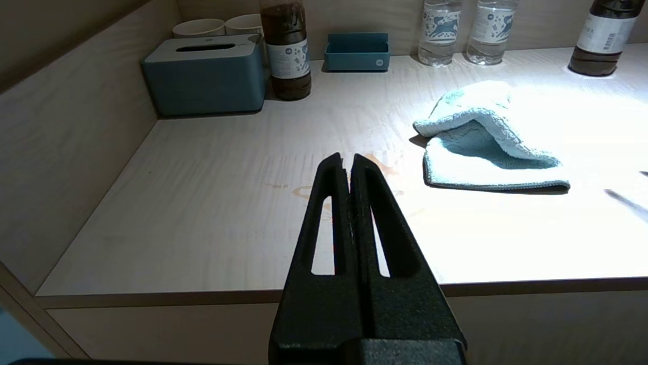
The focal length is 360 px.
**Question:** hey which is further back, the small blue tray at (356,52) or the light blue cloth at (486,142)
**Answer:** The small blue tray.

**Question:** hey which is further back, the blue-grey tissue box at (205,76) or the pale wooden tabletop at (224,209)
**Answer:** The blue-grey tissue box.

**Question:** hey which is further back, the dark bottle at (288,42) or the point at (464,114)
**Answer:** The dark bottle at (288,42).

